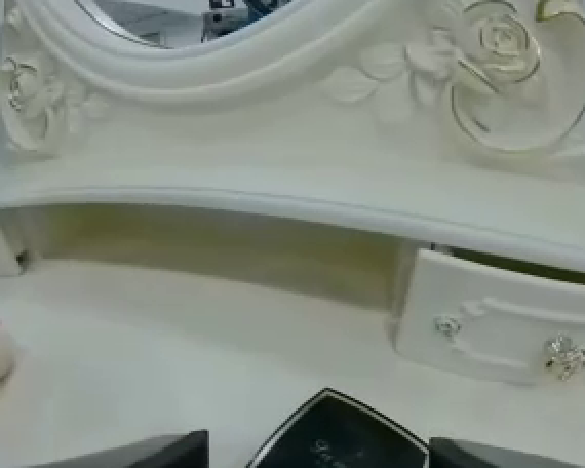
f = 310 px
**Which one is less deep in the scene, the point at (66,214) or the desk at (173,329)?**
desk at (173,329)

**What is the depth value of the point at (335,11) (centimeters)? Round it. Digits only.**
21

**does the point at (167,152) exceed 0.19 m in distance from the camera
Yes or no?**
yes

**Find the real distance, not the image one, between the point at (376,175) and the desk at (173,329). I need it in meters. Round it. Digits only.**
0.18

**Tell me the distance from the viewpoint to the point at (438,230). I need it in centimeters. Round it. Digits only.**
14

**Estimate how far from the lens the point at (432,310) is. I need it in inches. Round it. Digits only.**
6

